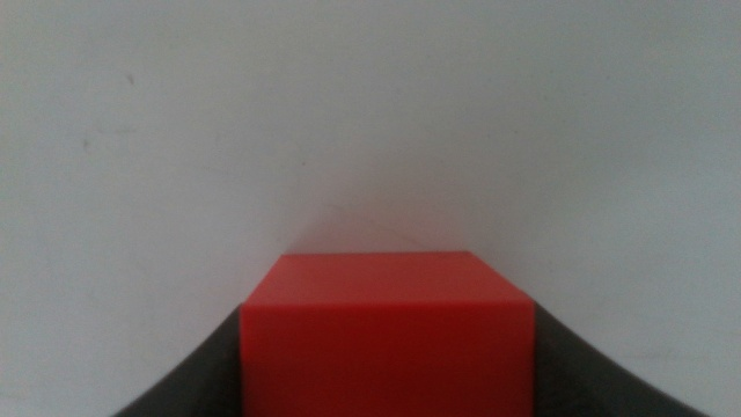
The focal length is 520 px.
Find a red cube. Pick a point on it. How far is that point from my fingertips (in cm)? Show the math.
Where the fingertips would meet: at (387, 344), depth ~ 11.9 cm
Red cube: at (387, 335), depth ~ 9.5 cm
Ahead = object depth - fingertip depth = 9.5 - 11.9 = -2.4 cm
Right of the fingertips ~ -0.1 cm
Down from the fingertips ~ -0.8 cm
Straight-line distance = sqrt(ahead**2 + right**2 + down**2) = sqrt((-2.4)**2 + (-0.1)**2 + (-0.8)**2) = 2.5 cm
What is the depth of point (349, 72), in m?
0.135
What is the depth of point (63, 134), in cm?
13.3
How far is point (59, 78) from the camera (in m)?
0.130
